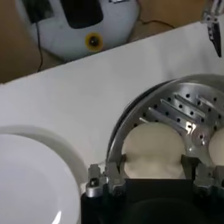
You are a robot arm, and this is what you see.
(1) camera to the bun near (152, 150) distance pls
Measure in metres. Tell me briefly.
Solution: The bun near (152, 150) appears at a camera distance of 0.229 m.
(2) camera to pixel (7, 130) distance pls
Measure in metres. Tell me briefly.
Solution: Pixel (7, 130) appears at a camera distance of 0.493 m.
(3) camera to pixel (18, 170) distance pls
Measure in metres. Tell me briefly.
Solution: Pixel (18, 170) appears at a camera distance of 0.490 m.
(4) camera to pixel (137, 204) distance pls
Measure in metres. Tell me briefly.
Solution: Pixel (137, 204) appears at a camera distance of 0.134 m.
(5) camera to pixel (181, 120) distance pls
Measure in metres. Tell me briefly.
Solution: Pixel (181, 120) appears at a camera distance of 0.348 m.
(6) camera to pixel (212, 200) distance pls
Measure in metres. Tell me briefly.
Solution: Pixel (212, 200) appears at a camera distance of 0.135 m.
